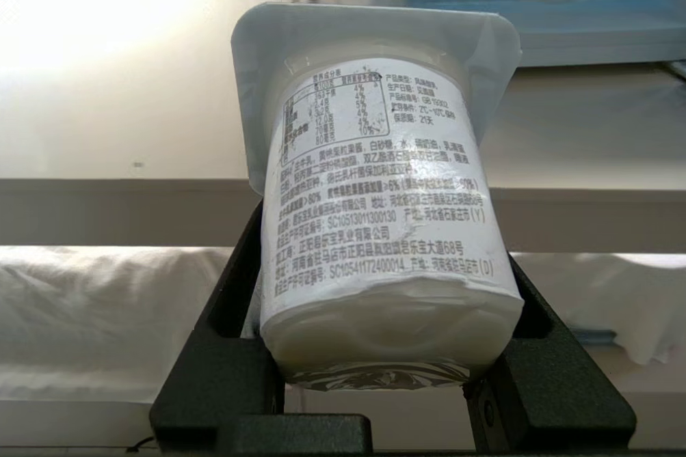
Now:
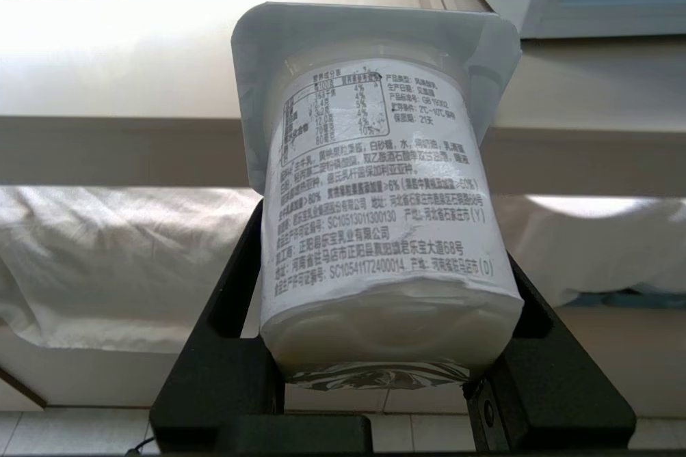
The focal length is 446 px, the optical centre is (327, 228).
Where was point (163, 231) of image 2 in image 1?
[36, 274]
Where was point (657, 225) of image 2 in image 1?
[566, 263]
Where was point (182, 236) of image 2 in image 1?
[57, 278]
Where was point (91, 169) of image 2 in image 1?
out of view
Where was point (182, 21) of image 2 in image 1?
[6, 54]
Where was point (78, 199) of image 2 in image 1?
out of view
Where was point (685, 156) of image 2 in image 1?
[538, 213]
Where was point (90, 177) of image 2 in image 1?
out of view
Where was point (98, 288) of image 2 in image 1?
out of view
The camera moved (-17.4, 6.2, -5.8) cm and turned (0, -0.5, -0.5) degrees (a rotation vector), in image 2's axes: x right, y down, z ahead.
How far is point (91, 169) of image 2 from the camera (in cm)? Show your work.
Same point in image 1: out of view, so can't triangulate
Depth ~ 47.8 cm
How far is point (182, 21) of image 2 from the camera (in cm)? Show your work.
Same point in image 1: (6, 54)
Lens distortion: small
Corrected for the turn = (6, 54) rotated by (0, 0.5, 0.5) degrees = (13, 52)
Shift in x = 13 - 182 = -169 px
Pixels from centre = 13 - 327 = -314 px
Depth = (focal length * move right - pixels from centre * move ahead) / shift = (446 * (-17.4) - (-314) * (-5.8)) / (-169) = (-7760.4 - 1821.2) / (-169) = -9581.6 / (-169) = 56.7 cm
